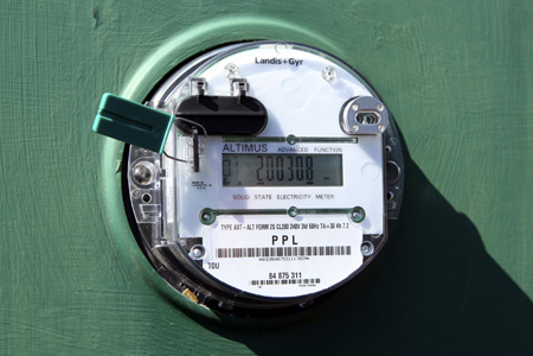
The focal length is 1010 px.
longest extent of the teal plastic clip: 42 millimetres
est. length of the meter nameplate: 94 millimetres
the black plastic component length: 57 millimetres
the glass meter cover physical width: 174 millimetres
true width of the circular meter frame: 176 millimetres
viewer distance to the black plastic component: 618 millimetres
